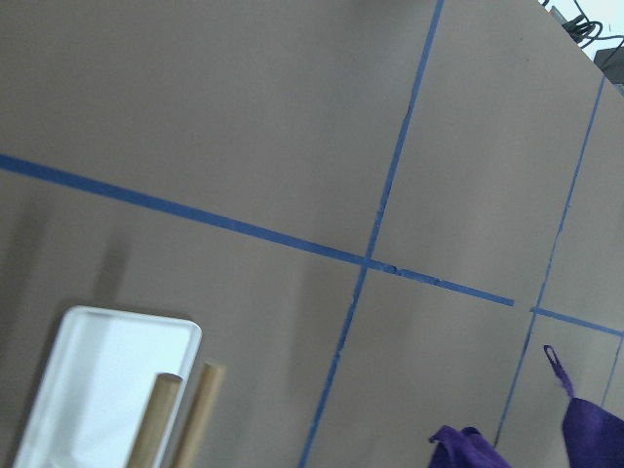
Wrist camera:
1. What's the depth of the spot at (430, 166) in this frame?
about 0.536 m
2. What's the depth of the spot at (186, 196) in this frame?
about 0.370 m
3. What's the depth of the spot at (116, 219) in this frame?
about 0.342 m
4. What's the depth of the spot at (422, 200) in this frame?
about 0.537 m
5. What's the depth of the spot at (372, 338) in this frame?
about 0.526 m
